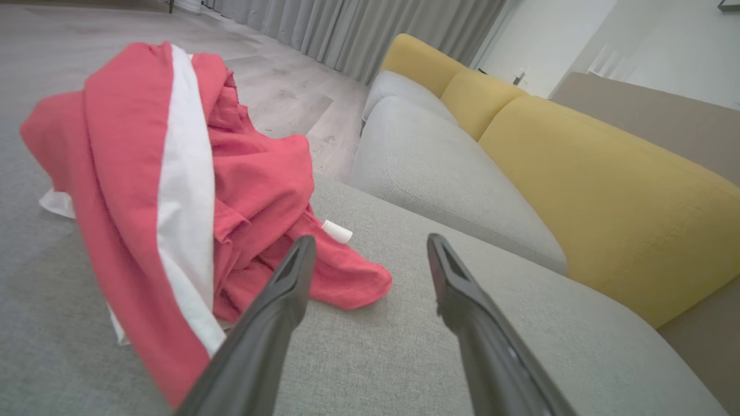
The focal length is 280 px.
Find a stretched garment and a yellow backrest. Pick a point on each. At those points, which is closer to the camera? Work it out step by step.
Stretched garment: at (188, 188), depth ≈ 14.6 cm
Yellow backrest: at (638, 211), depth ≈ 65.6 cm
Depths: 14.6 < 65.6
Answer: stretched garment
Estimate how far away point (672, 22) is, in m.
1.333
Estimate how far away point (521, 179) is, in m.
1.107
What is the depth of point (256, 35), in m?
2.832
